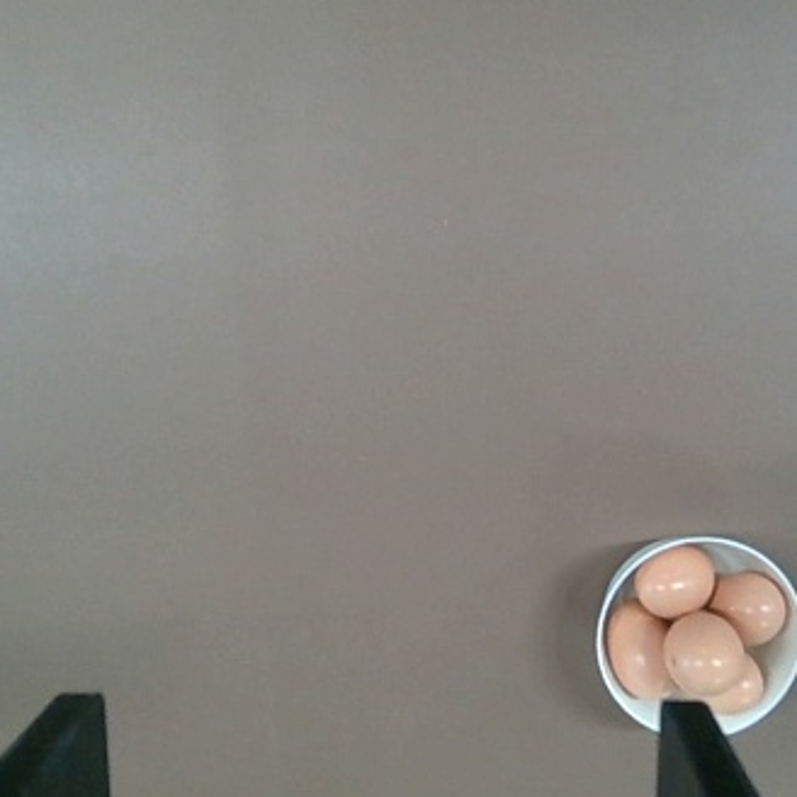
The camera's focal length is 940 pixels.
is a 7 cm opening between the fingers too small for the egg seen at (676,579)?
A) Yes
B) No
B
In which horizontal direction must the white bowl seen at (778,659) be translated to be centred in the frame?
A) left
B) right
A
